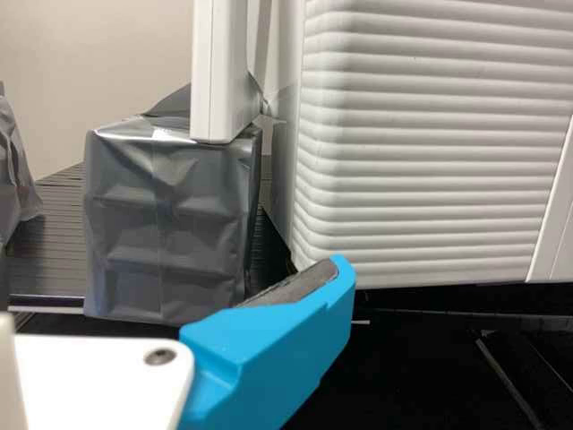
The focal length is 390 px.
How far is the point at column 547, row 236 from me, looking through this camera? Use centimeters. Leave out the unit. 20.5
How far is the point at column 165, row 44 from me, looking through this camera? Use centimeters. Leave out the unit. 80.7
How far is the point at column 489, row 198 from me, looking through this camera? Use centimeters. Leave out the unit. 19.5
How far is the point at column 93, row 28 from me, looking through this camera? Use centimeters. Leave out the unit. 80.6
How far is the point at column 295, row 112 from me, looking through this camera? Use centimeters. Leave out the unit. 21.1
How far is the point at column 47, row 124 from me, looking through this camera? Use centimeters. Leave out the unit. 88.1
